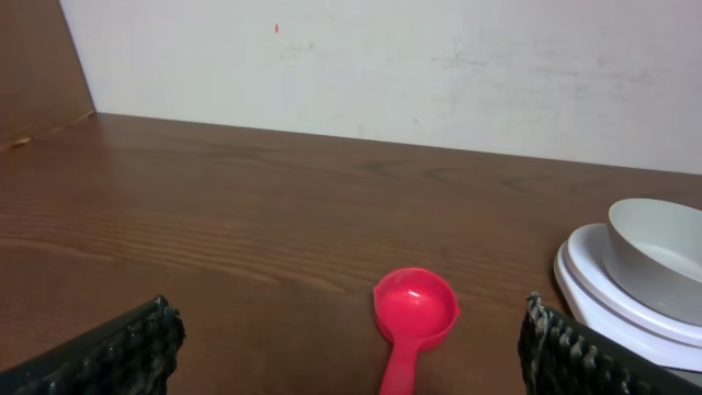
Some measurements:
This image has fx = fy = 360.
Q1. Need to align with the white scale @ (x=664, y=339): what's my horizontal and vertical correction (mm)? Use signs: + is left and down.
A1. [-235, +142]

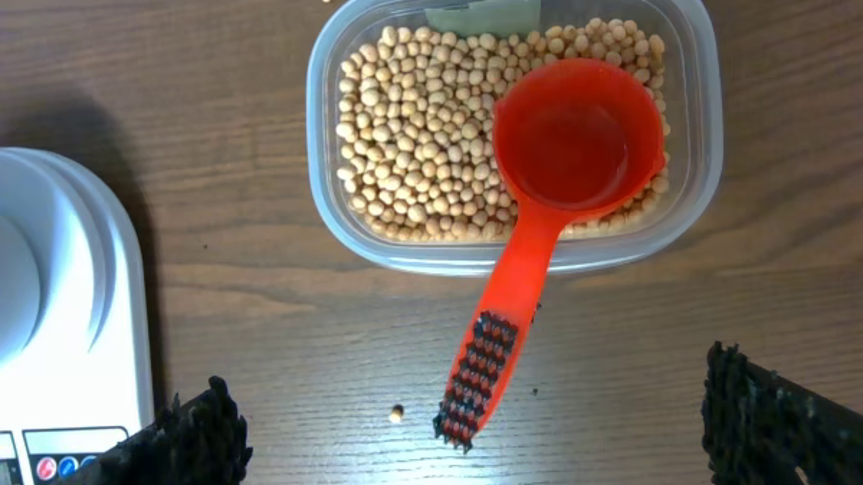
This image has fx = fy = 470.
Q2. Need to align with the orange scoop: what's my horizontal and vertical correction (mm)? Count left and down as positive.
A2. [-49, -32]

